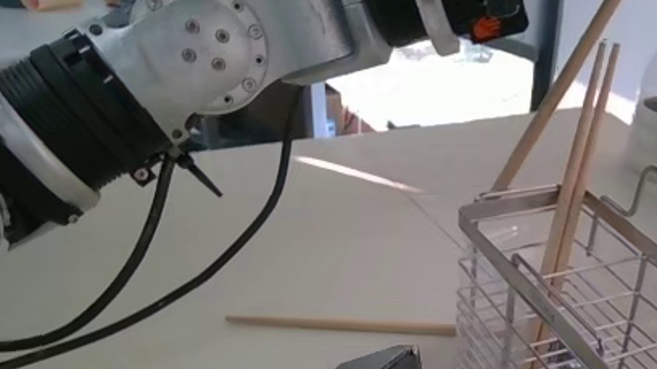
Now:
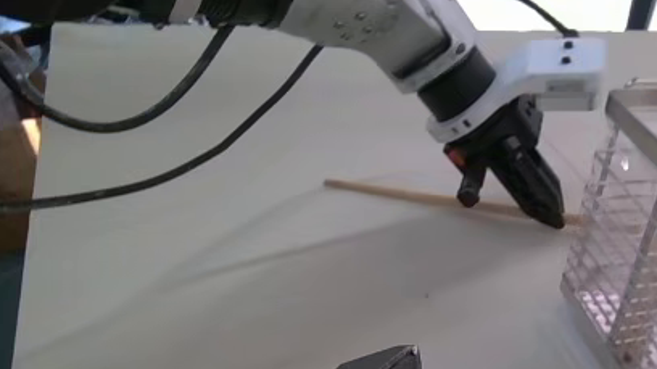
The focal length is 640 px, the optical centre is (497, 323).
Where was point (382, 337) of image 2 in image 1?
out of view
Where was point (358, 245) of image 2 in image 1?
[262, 362]
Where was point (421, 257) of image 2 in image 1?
[323, 365]
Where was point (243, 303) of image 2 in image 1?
out of view
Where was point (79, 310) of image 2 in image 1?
out of view
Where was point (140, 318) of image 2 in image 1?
out of view
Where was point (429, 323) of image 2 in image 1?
out of view
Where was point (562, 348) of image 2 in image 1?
out of view
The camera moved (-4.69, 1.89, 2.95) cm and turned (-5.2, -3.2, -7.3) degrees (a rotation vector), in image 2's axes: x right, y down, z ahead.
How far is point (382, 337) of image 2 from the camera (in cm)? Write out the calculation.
Same point in image 1: out of view, so can't triangulate
Depth ≈ 36.3 cm
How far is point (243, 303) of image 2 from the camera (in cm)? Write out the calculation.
Same point in image 1: out of view, so can't triangulate
Depth ≈ 36.7 cm
